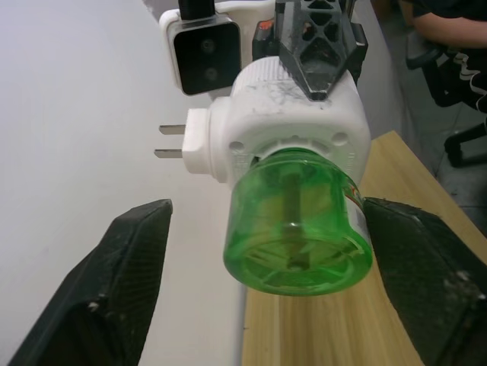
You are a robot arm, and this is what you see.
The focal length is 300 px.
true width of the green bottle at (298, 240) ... 4.0 centimeters.
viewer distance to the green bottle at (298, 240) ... 8.3 centimeters.
